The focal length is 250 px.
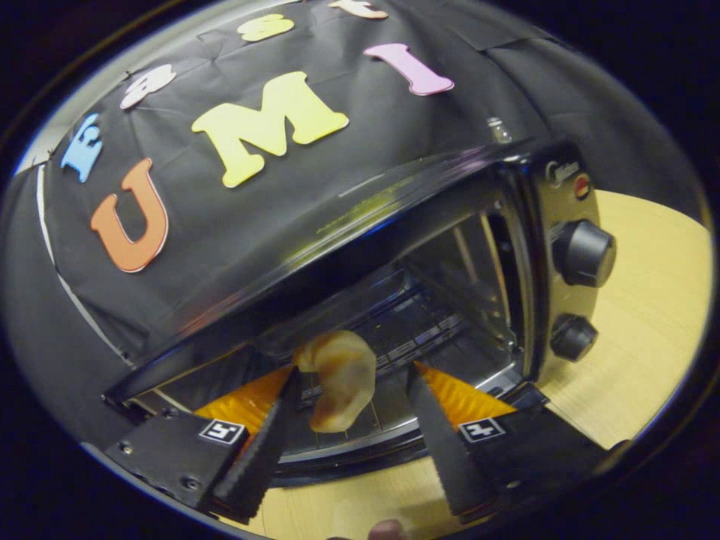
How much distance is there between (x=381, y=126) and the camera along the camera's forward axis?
501mm

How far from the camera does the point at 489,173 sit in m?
0.074

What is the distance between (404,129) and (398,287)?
0.473m

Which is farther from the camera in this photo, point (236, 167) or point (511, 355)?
point (236, 167)

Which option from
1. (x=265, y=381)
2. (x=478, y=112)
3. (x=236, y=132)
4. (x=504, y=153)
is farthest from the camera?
(x=478, y=112)

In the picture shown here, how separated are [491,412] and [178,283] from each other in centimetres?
68.7

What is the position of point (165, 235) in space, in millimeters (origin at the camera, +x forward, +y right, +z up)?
(463, -505, 106)

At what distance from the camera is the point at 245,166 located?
1.596ft

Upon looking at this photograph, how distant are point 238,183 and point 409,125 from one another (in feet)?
1.524

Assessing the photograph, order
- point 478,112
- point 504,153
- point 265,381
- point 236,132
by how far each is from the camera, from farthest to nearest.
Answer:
point 478,112, point 236,132, point 265,381, point 504,153

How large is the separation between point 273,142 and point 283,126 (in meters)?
0.056

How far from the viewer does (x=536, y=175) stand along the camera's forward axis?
70 mm

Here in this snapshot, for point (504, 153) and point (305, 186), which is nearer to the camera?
point (504, 153)

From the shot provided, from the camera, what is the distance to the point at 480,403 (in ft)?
0.289

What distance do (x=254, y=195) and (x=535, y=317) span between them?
1.911ft

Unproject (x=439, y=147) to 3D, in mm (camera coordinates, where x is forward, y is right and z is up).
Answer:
(536, 216, 373)

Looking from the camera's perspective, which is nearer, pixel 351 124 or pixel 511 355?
pixel 511 355

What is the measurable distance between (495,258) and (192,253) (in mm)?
631

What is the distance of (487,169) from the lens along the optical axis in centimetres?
7.4

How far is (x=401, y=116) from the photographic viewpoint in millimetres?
497

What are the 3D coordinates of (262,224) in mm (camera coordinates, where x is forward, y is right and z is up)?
(528, -230, 124)

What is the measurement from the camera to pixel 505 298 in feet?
0.404

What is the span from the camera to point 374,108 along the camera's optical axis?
0.484 m
